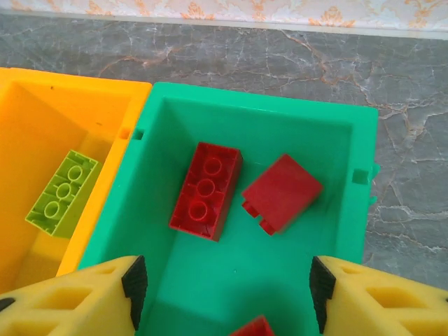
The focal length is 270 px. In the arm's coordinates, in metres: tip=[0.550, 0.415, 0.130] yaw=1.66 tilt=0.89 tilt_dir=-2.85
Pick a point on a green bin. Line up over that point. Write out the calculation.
Green bin: pixel (350, 210)
Going straight down, the gripper lands at: (263, 276)
Error right in the image ≈ 0.047 m
Error up in the image ≈ 0.022 m
Image right, in the arm's axes = (cos(yaw), sin(yaw)) = (cos(1.66), sin(1.66)) = (-0.089, 0.996)
Image up, in the arm's axes = (-sin(yaw), cos(yaw)) = (-0.996, -0.089)
Move = error right * image right + error up * image up = 0.047 * (-0.089, 0.996) + 0.022 * (-0.996, -0.089) = (-0.026, 0.045) m
Goal = tip + move = (0.550, 0.415) + (-0.026, 0.045) = (0.524, 0.460) m
Distance to move = sqrt((-0.026)^2 + 0.045^2) = 0.052 m
Lined up to begin with (within 0.02 m)? 0.052 >= 0.02, so no
